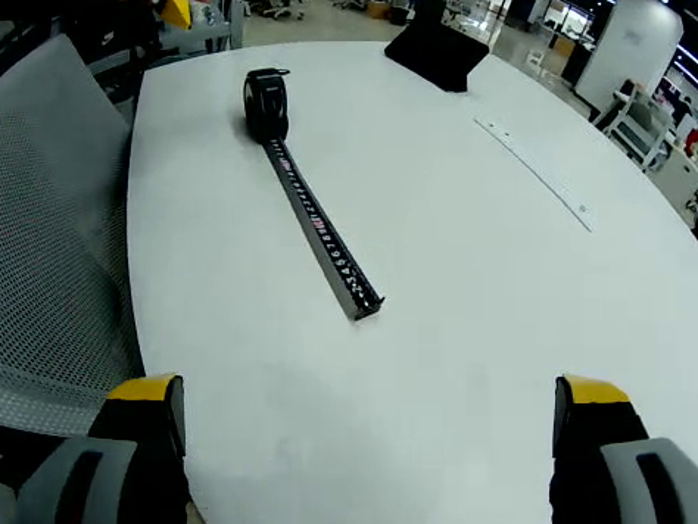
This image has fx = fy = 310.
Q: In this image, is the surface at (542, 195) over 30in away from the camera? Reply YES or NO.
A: NO.
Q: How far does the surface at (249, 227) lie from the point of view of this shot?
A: 29.8cm.
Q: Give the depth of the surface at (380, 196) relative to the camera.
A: 34.9cm.
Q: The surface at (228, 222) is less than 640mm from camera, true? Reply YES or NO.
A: YES.
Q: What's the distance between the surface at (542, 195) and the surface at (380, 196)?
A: 27.5cm.
